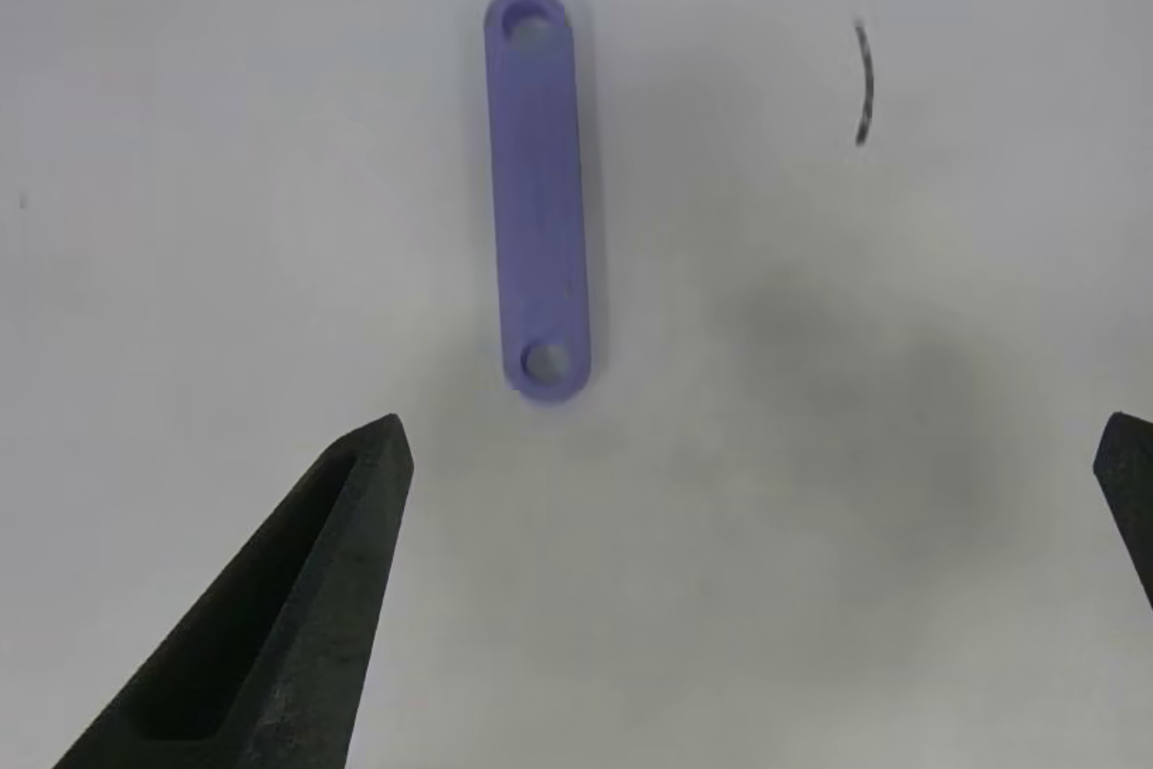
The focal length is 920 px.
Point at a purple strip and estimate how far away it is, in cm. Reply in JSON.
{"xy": [536, 195], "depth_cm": 19.2}
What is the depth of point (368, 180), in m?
0.20
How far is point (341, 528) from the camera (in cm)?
9.7
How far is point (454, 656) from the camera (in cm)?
19.8
